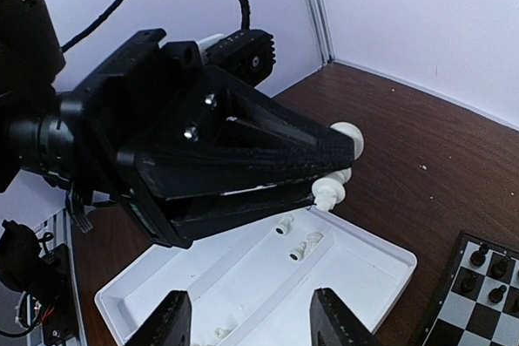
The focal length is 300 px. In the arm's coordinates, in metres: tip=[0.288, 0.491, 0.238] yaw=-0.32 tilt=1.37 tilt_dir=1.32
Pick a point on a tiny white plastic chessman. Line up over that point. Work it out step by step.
Tiny white plastic chessman: pixel (327, 190)
Spot straight below the gripper: below the picture
Gap right in the picture ≈ 0.034 m
Gap up in the picture ≈ 0.035 m
Picture right, in the arm's axes = (cos(yaw), sin(yaw)) = (cos(-0.32), sin(-0.32)) = (0.949, -0.315)
Picture up, in the arm's axes = (-sin(yaw), cos(yaw)) = (0.315, 0.949)
Move = gap right * picture right + gap up * picture up = 0.034 * (0.949, -0.315) + 0.035 * (0.315, 0.949) = (0.043, 0.023) m
Target = tip + move = (0.288, 0.491) + (0.043, 0.023) = (0.331, 0.514) m
Length of the move = sqrt(0.043^2 + 0.023^2) = 0.049 m
Lined up before moving (within 0.02 m)? 0.049 >= 0.02, so no
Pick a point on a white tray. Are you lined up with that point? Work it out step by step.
White tray: pixel (245, 284)
Spot straight below the gripper: below the picture
Gap right in the picture ≈ -0.074 m
Gap up in the picture ≈ 0.125 m
Picture right, in the arm's axes = (cos(yaw), sin(yaw)) = (cos(-0.32), sin(-0.32)) = (0.949, -0.315)
Picture up, in the arm's axes = (-sin(yaw), cos(yaw)) = (0.315, 0.949)
Move = gap right * picture right + gap up * picture up = -0.074 * (0.949, -0.315) + 0.125 * (0.315, 0.949) = (-0.031, 0.142) m
Target = tip + move = (0.288, 0.491) + (-0.031, 0.142) = (0.257, 0.633) m
Length of the move = sqrt((-0.031)^2 + 0.142^2) = 0.145 m
Lined up (within 0.02 m)? 0.145 >= 0.02, so no
